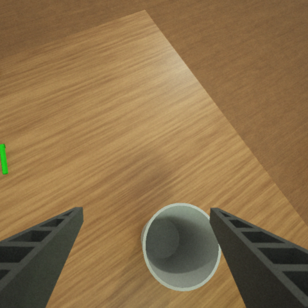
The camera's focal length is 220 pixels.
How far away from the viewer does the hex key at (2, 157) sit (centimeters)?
32.1 cm
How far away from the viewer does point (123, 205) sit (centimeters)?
34.3 cm
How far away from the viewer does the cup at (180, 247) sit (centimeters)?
33.0 cm
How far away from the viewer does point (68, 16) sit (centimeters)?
143.9 cm
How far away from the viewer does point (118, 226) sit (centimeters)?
33.3 cm
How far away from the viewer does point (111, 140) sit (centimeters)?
37.1 cm
